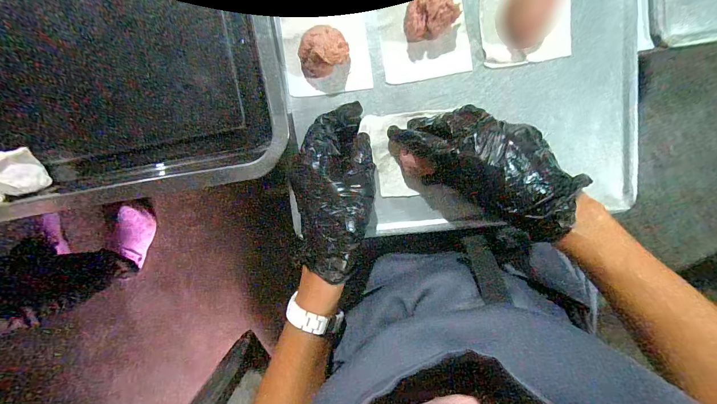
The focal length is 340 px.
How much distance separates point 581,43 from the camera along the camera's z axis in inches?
12.17

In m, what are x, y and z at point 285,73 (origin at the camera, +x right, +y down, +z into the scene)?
(-0.071, -0.125, 0.332)

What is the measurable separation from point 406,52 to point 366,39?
0.132 ft

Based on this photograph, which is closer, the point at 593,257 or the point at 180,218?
the point at 593,257

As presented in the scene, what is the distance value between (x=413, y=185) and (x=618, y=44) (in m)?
0.221

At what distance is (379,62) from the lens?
0.327 metres

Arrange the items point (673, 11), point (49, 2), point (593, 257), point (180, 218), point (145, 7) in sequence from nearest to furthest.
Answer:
point (593, 257) < point (673, 11) < point (49, 2) < point (145, 7) < point (180, 218)

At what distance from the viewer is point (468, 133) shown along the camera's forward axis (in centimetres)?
26.9

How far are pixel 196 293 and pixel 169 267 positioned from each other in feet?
0.399

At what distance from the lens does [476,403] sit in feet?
0.653

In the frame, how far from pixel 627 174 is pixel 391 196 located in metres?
0.222

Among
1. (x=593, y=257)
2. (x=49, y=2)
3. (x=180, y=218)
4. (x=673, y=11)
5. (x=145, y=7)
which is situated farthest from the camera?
(x=180, y=218)

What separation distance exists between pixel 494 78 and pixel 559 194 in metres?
0.128

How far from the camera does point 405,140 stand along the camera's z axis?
30.5 centimetres

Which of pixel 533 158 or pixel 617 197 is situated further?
pixel 617 197

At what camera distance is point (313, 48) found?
29.6cm

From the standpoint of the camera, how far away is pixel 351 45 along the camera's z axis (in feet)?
1.074

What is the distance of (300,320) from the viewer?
272 mm

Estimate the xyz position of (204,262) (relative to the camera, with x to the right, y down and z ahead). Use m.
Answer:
(-0.507, 0.200, 1.122)

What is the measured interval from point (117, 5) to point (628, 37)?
2.147 feet

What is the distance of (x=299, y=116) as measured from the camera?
1.072ft

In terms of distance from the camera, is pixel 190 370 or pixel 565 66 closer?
pixel 565 66

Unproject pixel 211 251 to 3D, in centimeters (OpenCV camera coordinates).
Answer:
(-48.3, 16.2, 111.9)
